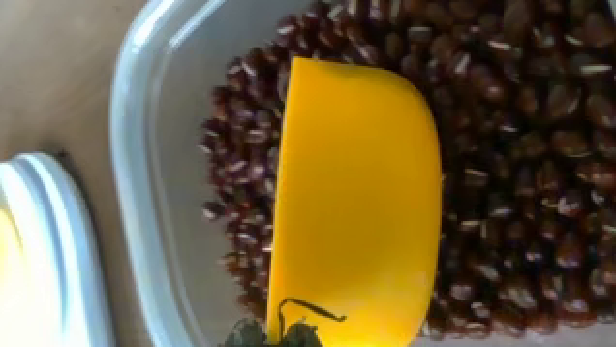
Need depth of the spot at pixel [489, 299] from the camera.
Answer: 14.3 cm
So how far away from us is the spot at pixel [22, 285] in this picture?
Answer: 38.1 cm
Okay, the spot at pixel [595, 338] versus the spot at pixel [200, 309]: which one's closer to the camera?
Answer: the spot at pixel [595, 338]
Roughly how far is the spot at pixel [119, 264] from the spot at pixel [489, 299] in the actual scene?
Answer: 28.1 cm
